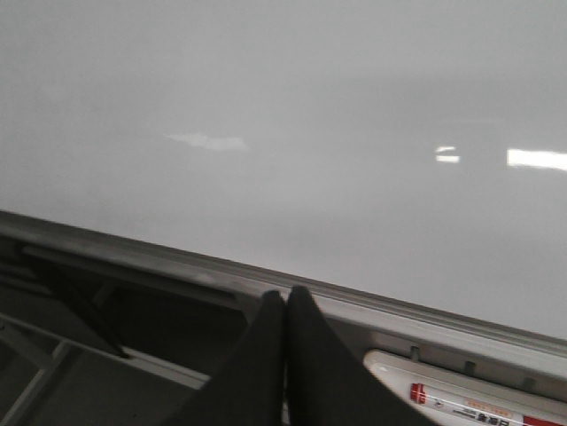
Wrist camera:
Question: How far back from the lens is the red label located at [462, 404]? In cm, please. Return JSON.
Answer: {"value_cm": 34}

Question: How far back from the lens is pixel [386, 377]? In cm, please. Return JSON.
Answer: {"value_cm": 36}

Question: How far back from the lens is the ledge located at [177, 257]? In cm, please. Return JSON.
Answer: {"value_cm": 29}

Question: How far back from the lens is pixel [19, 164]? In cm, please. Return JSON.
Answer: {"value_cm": 34}

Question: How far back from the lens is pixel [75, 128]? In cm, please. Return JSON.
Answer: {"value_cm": 31}

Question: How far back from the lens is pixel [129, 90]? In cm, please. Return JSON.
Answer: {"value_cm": 28}

